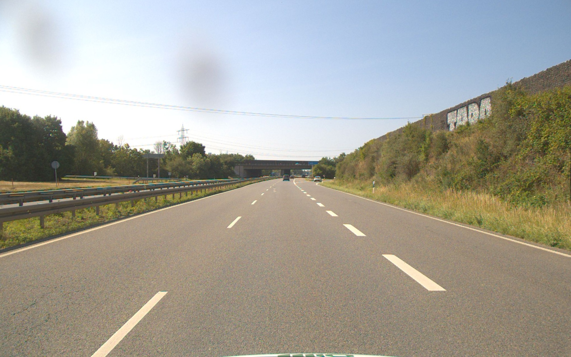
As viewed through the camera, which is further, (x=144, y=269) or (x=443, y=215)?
(x=443, y=215)

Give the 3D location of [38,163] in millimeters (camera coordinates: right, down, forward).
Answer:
(-38465, -1748, 73447)

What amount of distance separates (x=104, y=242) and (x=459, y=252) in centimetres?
758

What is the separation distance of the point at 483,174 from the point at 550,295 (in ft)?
66.4

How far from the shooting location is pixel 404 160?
3995 centimetres

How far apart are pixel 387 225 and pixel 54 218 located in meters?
10.6

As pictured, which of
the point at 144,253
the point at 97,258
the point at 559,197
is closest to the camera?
the point at 97,258

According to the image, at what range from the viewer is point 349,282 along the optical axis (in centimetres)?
686

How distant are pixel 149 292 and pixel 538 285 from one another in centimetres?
535

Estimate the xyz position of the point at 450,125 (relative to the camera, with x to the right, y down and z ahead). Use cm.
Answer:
(1425, -425, 4270)

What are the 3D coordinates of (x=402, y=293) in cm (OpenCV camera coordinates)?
(147, 147, 628)

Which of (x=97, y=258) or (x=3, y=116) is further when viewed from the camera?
(x=3, y=116)

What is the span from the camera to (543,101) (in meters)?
22.2

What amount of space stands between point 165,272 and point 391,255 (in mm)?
4382

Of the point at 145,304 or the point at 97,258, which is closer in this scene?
the point at 145,304

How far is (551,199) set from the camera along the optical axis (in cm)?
1784

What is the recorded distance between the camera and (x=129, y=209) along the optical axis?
65.8ft

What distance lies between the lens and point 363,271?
773 cm

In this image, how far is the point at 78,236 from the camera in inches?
451

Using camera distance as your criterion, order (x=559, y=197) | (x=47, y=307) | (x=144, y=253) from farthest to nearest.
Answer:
(x=559, y=197)
(x=144, y=253)
(x=47, y=307)

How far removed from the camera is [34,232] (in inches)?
463

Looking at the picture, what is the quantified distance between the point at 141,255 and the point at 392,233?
681 cm

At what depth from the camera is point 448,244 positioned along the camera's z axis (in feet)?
36.3
